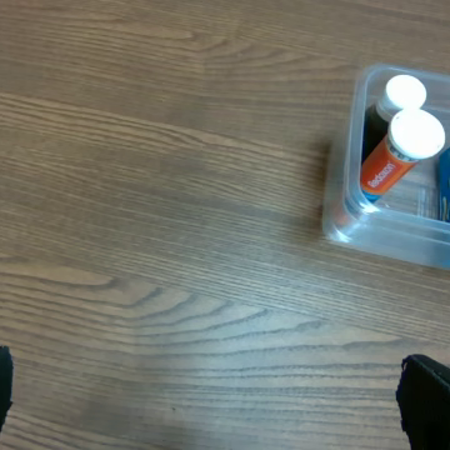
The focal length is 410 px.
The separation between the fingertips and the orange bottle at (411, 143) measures 216 millimeters.
